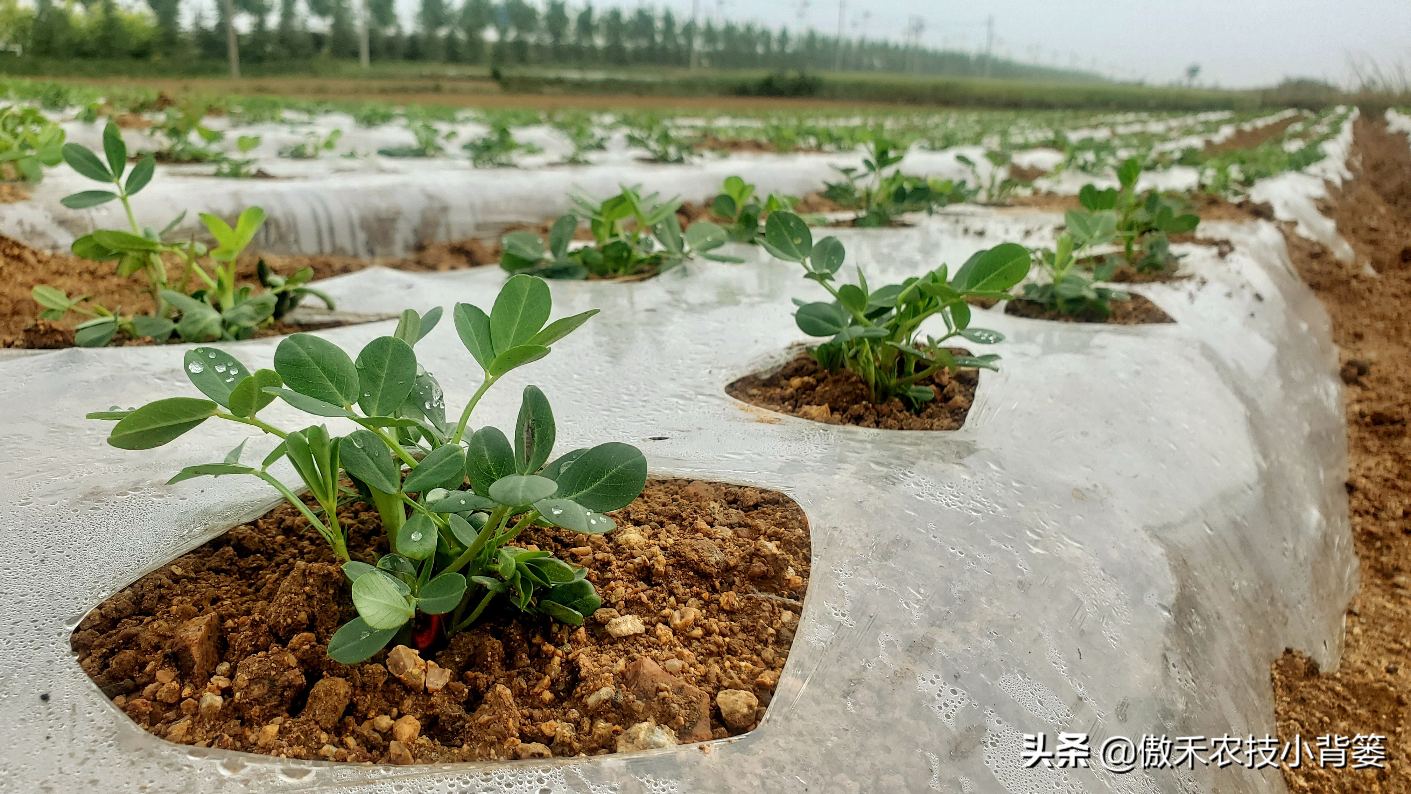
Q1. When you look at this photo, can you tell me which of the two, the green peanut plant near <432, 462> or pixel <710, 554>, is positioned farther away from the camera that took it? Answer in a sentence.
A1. The more distant is pixel <710, 554>.

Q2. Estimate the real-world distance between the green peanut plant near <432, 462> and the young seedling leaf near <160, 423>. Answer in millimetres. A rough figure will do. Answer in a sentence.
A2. It's about 55 millimetres.

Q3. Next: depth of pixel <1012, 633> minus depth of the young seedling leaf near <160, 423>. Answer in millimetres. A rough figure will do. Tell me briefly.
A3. By about 44 millimetres.

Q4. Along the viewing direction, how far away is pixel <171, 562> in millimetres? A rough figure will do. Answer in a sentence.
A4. It's about 235 millimetres away.

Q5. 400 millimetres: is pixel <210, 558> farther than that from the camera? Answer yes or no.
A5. no

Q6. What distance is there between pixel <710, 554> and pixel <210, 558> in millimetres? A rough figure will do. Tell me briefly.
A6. Best guess: 124 millimetres.

